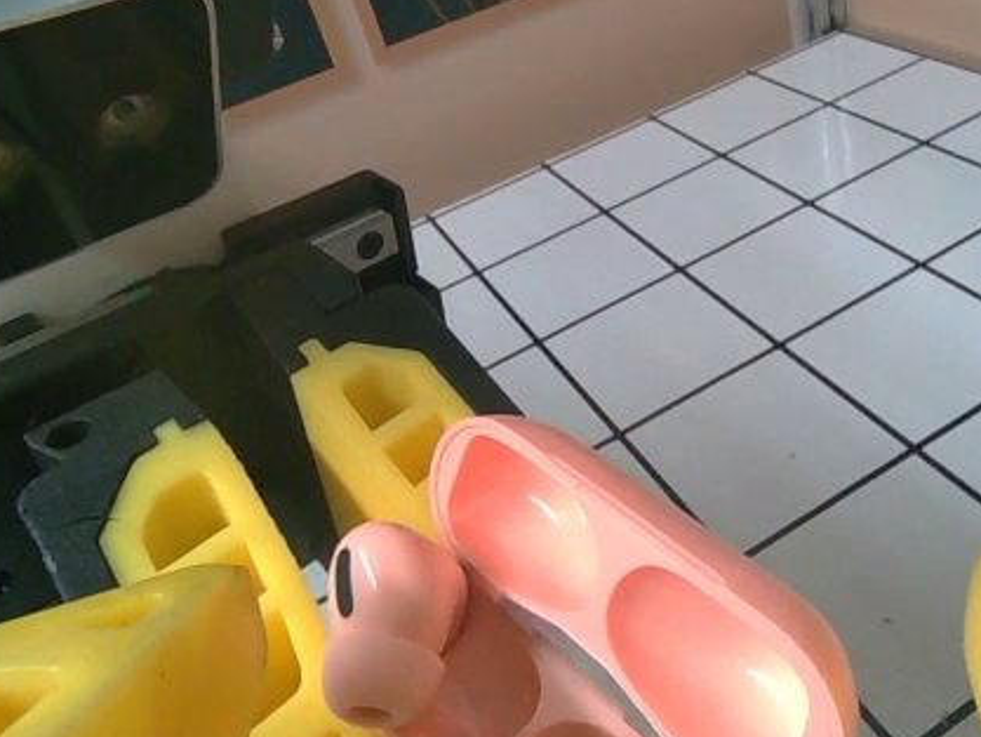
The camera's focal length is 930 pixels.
(1) If I pad the canvas so the case at (x=638, y=672) ends up centred, which side needs the extra padding, right or left?
Solution: Right
(2) Gust hitting the case at (x=638, y=672) on its outward-facing side: would it move left or right in the photo?
Solution: Left
